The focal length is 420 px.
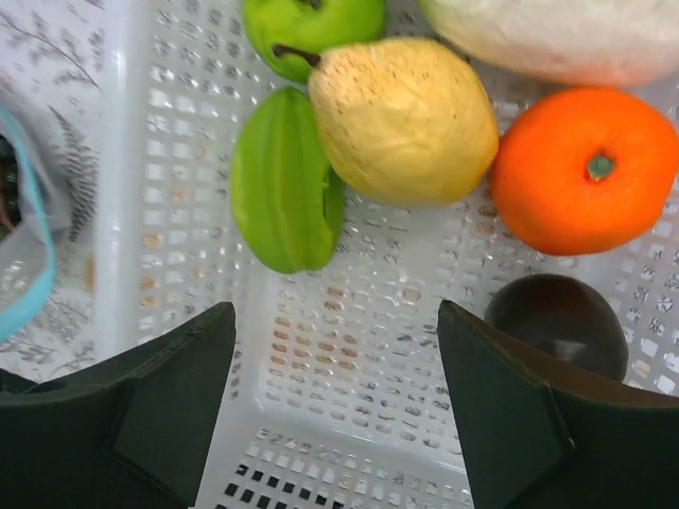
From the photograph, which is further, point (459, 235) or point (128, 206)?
point (459, 235)

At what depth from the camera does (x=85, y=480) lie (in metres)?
0.066

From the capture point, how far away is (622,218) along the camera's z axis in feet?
0.542

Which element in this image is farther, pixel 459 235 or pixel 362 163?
pixel 459 235

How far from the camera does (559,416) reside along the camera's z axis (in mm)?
68

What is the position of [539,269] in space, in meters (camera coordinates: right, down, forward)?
(0.111, 0.006, 0.231)

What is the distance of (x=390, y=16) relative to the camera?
0.739ft

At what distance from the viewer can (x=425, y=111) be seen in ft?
0.509

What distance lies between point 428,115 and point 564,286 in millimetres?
100

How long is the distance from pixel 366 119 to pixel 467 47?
0.190ft

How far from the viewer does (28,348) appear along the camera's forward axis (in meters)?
0.350

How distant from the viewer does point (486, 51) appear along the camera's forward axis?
0.173 meters

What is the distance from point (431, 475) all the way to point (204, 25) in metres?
0.287

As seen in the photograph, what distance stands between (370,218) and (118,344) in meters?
0.150

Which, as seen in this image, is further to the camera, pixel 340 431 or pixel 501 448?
pixel 340 431

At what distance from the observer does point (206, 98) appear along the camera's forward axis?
20.9 cm

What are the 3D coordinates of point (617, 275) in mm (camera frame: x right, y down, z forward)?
(134, 8, 199)
